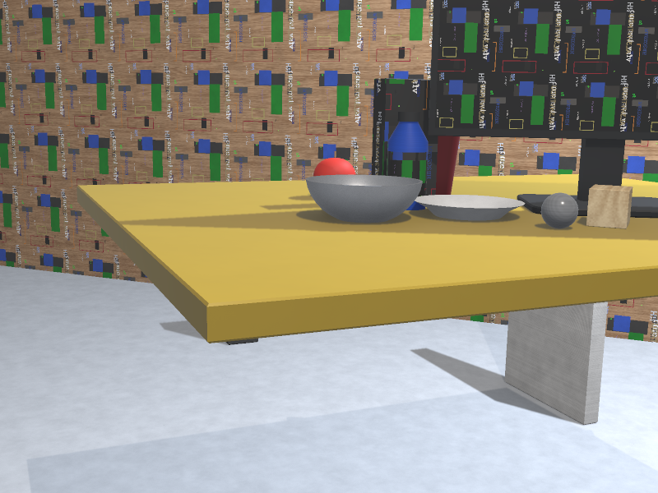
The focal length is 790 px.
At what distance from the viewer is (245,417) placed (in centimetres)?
241.8

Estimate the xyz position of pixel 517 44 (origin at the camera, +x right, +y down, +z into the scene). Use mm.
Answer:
(263, -281, 1104)

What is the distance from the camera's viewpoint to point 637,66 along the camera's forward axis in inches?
43.26

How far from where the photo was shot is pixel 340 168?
1.186m

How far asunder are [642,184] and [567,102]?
1.620 ft

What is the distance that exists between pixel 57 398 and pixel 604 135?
79.16 inches

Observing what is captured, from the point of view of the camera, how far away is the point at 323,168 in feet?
3.901

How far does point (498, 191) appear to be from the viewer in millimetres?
1341

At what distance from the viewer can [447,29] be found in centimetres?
110.7

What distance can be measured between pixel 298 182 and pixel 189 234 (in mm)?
587

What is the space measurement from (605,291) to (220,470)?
61.26 inches

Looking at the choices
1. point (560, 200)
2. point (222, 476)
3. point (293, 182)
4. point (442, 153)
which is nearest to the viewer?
point (560, 200)

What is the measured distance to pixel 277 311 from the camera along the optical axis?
58.9cm

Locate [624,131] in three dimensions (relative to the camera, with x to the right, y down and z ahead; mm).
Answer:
(416, -161, 1116)

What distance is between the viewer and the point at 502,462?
2151 mm

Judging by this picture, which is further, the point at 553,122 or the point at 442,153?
the point at 442,153

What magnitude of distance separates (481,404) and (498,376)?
292 millimetres

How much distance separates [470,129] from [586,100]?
0.536 feet

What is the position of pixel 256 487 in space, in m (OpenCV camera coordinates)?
(-0.182, 0.603, 1.983)

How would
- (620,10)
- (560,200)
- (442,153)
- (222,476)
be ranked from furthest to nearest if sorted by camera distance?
(222,476)
(442,153)
(620,10)
(560,200)

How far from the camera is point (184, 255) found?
74.0 cm

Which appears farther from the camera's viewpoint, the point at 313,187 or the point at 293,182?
the point at 293,182

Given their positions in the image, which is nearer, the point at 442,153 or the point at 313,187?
the point at 313,187
